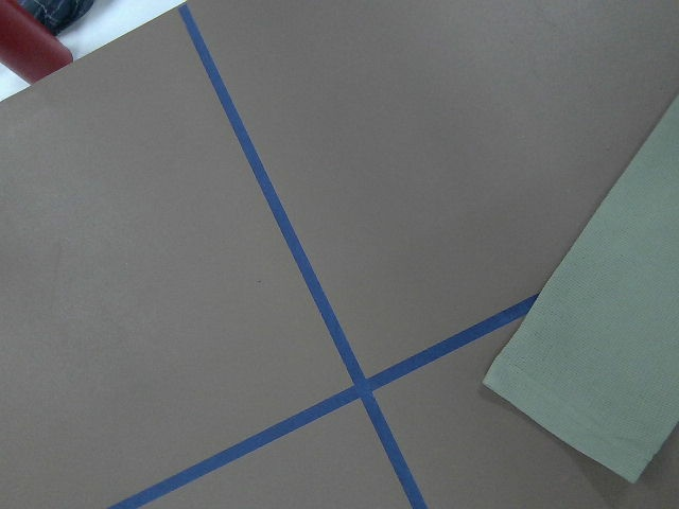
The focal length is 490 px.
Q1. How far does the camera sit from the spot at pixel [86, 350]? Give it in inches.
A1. approximately 16 inches

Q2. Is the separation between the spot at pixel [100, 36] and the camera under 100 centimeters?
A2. yep

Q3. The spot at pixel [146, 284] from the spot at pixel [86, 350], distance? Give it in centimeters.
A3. approximately 7 centimeters

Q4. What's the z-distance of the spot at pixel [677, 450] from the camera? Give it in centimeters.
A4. approximately 34 centimeters

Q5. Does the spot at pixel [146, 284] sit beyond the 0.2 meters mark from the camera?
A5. yep

